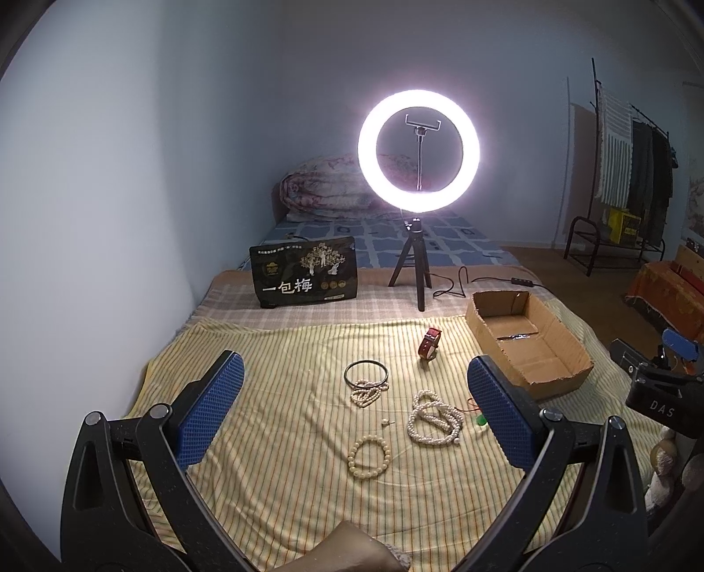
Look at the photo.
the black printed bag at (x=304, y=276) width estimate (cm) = 14.7
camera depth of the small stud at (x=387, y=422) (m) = 0.339
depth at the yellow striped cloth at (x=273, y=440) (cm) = 30.9
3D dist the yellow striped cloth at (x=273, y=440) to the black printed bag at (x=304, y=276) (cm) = 36.8
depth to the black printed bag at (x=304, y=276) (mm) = 603
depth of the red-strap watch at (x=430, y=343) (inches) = 16.9
